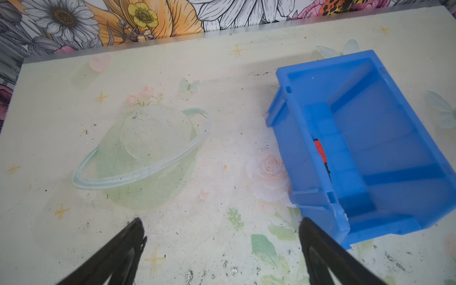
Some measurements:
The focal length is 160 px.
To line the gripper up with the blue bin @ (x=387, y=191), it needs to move 25.8 cm to the right.
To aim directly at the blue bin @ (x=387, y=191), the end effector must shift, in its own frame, down.
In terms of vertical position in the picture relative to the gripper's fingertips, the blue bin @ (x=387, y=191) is further up.
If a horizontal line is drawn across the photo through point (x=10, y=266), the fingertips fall above it.
